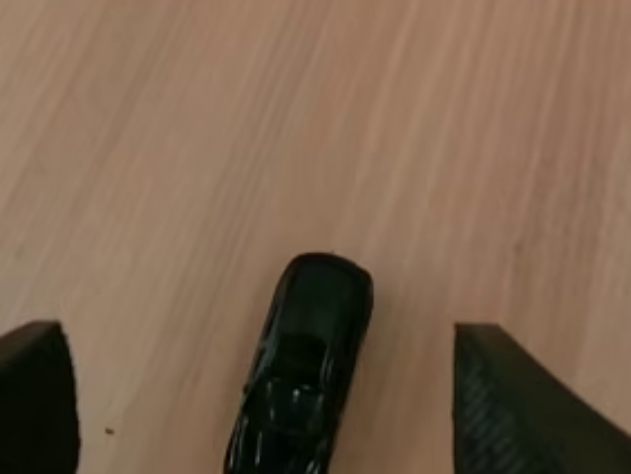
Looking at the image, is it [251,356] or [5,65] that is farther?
[5,65]

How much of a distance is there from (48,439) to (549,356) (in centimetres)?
17.0

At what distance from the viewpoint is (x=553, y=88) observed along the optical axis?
0.283 meters

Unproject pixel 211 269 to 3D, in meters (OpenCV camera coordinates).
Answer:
(-0.031, 0.009, 0.270)

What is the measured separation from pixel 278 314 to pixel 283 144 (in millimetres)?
64

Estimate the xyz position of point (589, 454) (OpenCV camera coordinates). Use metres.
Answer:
(0.026, 0.021, 0.084)

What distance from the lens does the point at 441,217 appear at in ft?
0.889

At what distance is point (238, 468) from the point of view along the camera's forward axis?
237 millimetres

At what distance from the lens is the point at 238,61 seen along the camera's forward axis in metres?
0.293

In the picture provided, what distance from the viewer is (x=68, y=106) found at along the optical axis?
29.1 centimetres

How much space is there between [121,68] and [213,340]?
3.94 inches

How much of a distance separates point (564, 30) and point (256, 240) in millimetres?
128

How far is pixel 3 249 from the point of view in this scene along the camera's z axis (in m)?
0.276

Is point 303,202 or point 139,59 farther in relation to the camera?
point 139,59

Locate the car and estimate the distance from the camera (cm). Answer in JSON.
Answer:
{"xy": [300, 376], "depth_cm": 23.7}

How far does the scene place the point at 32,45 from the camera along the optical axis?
0.983 ft

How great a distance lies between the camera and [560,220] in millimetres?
268
